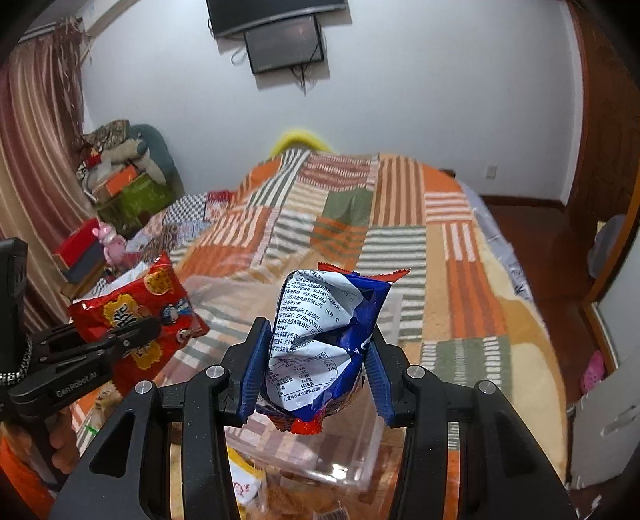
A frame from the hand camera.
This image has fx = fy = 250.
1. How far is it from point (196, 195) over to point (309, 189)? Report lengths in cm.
64.8
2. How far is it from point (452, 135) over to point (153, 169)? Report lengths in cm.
190.9
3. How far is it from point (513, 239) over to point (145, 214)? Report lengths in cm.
211.7
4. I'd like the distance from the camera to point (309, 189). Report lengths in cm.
56.1
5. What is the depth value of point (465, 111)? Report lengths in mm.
1044
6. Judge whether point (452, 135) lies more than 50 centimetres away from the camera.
yes
